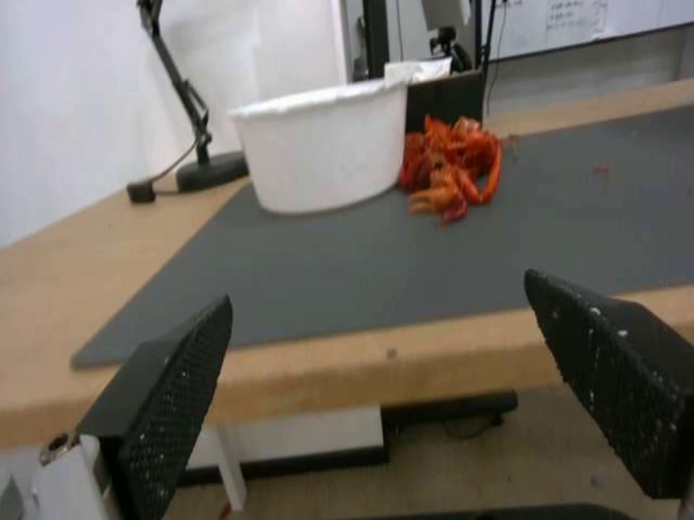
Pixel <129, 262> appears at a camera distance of 15.0 in.
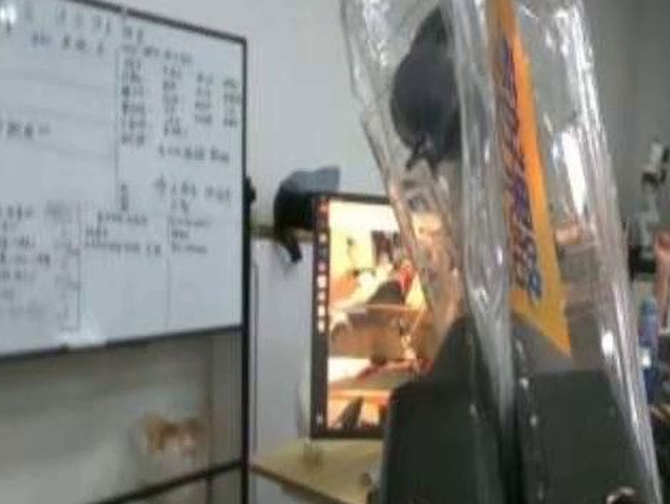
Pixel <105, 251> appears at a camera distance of 96.9 in.
